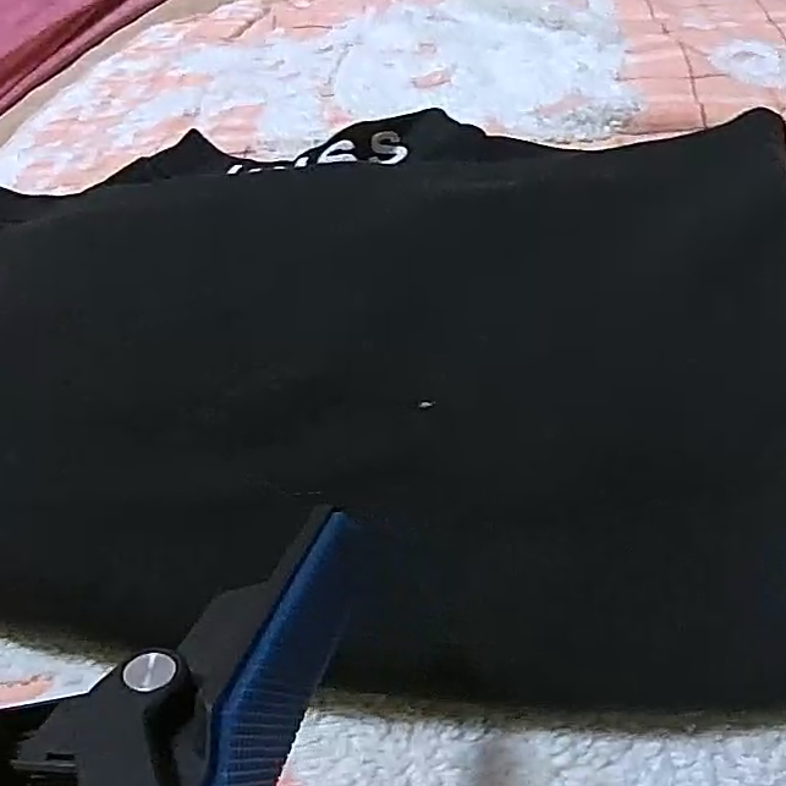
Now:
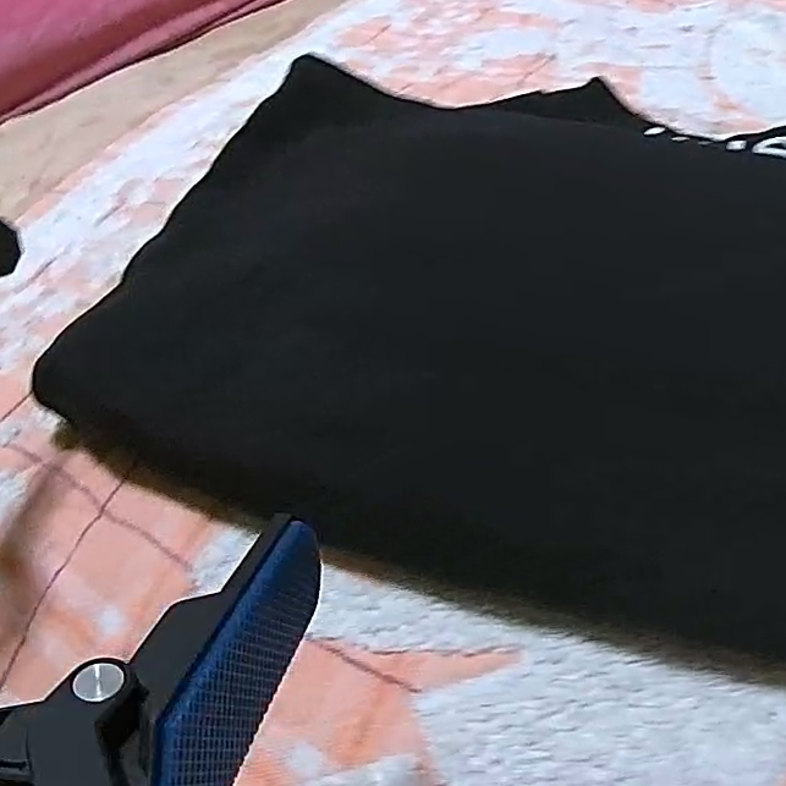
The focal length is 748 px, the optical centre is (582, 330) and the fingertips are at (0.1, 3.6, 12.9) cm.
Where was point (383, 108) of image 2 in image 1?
[18, 210]
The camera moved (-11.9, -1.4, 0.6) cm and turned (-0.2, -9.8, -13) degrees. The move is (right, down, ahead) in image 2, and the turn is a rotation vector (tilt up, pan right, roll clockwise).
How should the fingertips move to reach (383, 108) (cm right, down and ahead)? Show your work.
In image 1: (18, 210)
Lens distortion: too large to triangulate
Estimated depth ≈ 33.0 cm
Right of the camera ≈ -9.3 cm
Down from the camera ≈ -10.4 cm
From the fingertips = (right, down, depth) - fingertips = (-9.3, -10.4, 33.0) - (0.1, 3.6, 12.9) = (-9.4, -14.0, 20.1) cm
Between the fingers? no
